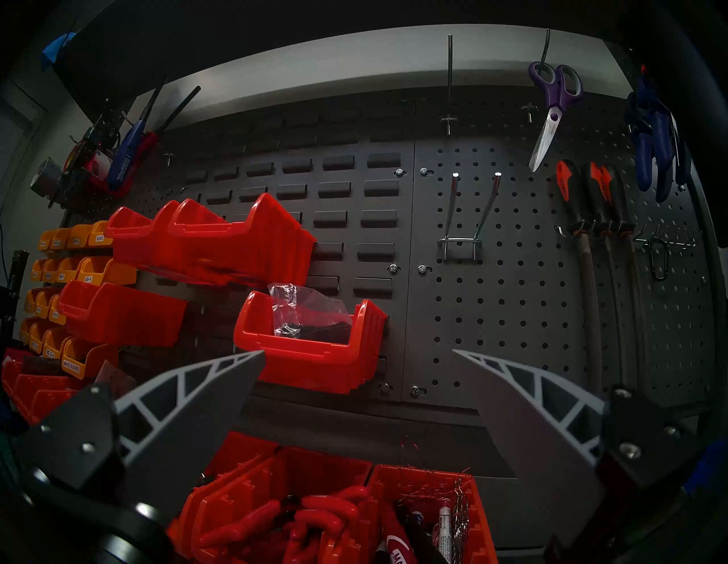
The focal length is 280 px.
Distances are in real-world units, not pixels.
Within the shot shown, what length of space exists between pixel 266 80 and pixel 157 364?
76.9 cm

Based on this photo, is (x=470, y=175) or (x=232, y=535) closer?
(x=232, y=535)

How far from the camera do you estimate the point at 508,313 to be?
323 mm

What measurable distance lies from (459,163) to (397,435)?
1.239 feet

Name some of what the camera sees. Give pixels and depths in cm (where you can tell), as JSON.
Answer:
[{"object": "pegboard", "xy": [496, 298], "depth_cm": 33.0}, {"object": "bare double-prong metal hook", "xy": [451, 211]}]

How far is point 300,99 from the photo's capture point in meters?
0.66

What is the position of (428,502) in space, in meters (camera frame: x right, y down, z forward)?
(0.069, 0.220, 0.244)

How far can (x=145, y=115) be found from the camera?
0.45 meters

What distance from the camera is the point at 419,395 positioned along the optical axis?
0.32 meters

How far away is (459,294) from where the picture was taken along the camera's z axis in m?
0.34

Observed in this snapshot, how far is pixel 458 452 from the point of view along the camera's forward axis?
11.92 inches

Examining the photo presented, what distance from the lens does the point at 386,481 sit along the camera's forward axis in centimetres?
26.1

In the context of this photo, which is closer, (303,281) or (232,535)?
(232,535)

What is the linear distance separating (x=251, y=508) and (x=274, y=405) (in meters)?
0.16

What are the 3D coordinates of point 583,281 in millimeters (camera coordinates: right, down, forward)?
(274, 3, 306)

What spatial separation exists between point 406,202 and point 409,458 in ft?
1.09

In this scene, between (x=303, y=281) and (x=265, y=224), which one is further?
(x=303, y=281)

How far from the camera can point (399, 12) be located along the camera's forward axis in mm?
455
